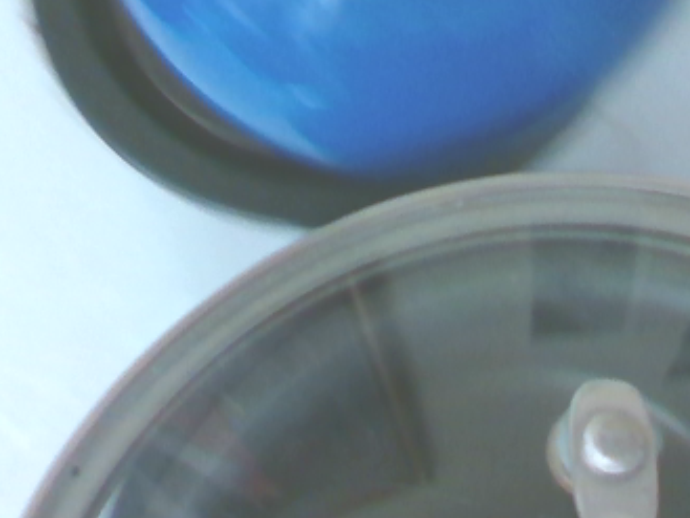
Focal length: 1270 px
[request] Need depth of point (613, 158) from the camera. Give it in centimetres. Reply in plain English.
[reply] The range from the camera to point (613, 158) is 38.1cm.
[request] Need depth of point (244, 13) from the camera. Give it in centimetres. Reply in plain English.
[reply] The range from the camera to point (244, 13) is 28.2cm.
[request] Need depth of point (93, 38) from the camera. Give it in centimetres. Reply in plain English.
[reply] The range from the camera to point (93, 38) is 37.2cm.
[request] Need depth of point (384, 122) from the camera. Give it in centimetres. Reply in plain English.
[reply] The range from the camera to point (384, 122) is 29.6cm.
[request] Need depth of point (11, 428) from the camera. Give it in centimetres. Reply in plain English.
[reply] The range from the camera to point (11, 428) is 36.4cm.
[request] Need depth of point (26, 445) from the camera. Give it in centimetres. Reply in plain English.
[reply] The range from the camera to point (26, 445) is 36.4cm.
